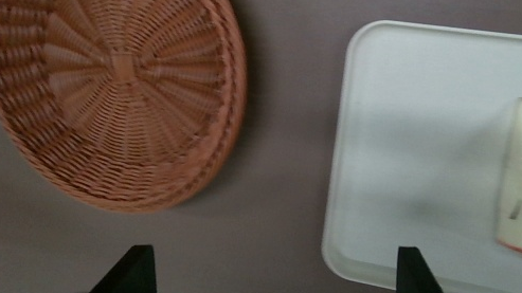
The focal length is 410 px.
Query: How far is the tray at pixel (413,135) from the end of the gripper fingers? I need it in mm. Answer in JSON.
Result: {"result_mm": 259}
